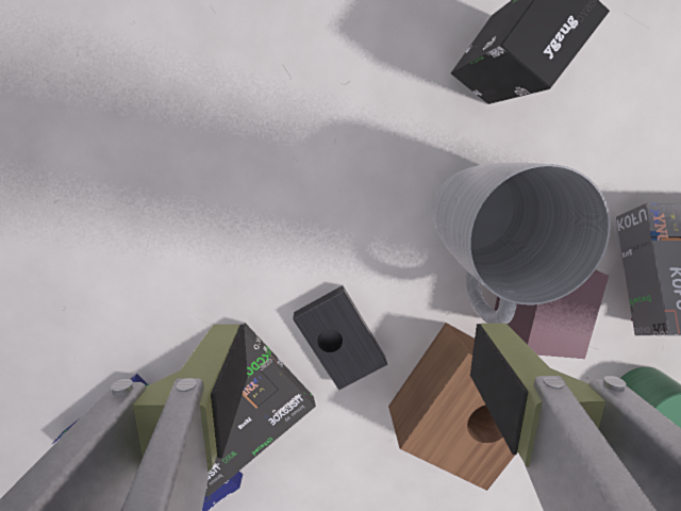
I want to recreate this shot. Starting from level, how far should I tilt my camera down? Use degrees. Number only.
75
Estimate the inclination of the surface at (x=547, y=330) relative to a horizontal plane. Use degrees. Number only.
0
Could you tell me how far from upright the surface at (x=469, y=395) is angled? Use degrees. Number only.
90
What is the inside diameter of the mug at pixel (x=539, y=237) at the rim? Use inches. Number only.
3
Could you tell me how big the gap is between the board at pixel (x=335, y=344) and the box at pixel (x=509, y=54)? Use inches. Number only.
7
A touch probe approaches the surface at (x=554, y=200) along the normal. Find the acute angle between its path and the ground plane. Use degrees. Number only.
3
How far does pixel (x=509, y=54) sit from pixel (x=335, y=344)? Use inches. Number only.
10
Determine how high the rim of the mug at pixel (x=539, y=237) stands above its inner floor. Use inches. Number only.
4
